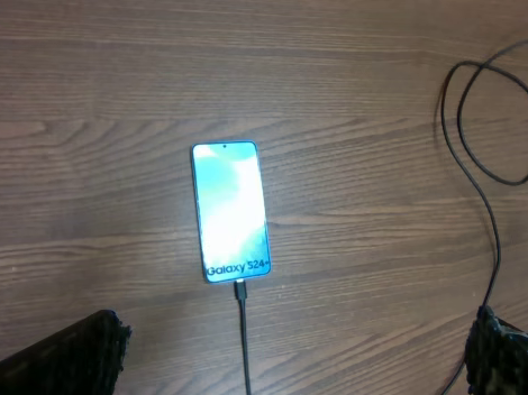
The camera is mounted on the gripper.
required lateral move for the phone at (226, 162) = Left
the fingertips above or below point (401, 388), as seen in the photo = Above
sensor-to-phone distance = 41.6 cm
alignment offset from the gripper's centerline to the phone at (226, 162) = 8.5 cm left, 6.9 cm down
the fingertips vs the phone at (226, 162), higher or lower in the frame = Lower
